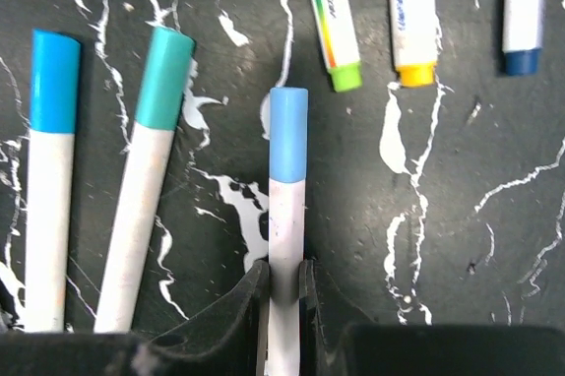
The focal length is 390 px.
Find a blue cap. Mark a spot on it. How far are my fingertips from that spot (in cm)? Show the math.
Where the fingertips would meet: at (286, 267), depth ~ 14.9 cm
Blue cap: at (56, 52), depth ~ 11.7 cm
Ahead = object depth - fingertip depth = 11.7 - 14.9 = -3.2 cm
Right of the fingertips ~ -6.9 cm
Down from the fingertips ~ -6.9 cm
Distance = sqrt(ahead**2 + right**2 + down**2) = sqrt((-3.2)**2 + (-6.9)**2 + (-6.9)**2) = 10.3 cm
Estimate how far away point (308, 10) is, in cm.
12.2
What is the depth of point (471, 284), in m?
0.15
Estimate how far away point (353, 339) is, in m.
0.04
